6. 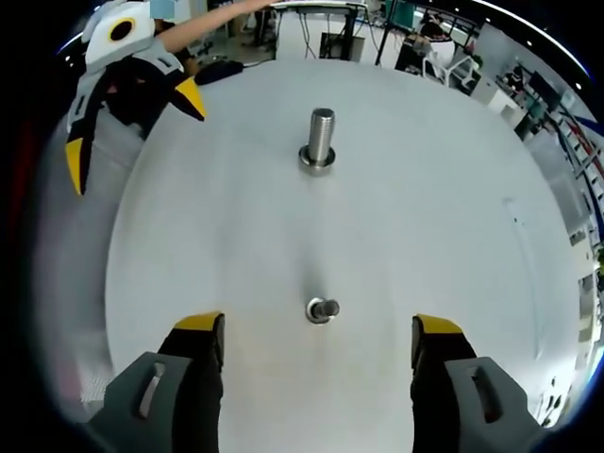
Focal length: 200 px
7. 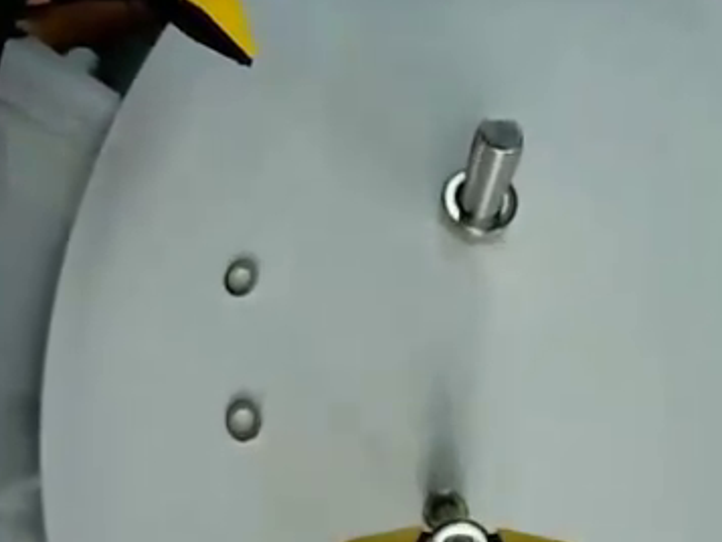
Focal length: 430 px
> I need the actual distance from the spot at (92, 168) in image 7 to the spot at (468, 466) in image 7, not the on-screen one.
310mm
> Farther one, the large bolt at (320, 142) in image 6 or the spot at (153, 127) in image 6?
the spot at (153, 127) in image 6
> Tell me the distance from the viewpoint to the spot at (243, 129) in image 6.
223mm
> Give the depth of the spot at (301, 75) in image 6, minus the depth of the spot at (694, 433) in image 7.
153mm
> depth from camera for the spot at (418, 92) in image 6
335mm
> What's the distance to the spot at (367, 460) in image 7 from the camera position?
171mm
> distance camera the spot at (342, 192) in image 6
190mm
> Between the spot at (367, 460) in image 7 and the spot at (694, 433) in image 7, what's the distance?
163mm
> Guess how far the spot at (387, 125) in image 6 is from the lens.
249mm
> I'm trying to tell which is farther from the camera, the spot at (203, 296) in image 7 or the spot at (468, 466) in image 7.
the spot at (203, 296) in image 7
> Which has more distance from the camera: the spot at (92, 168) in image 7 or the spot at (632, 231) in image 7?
the spot at (92, 168) in image 7
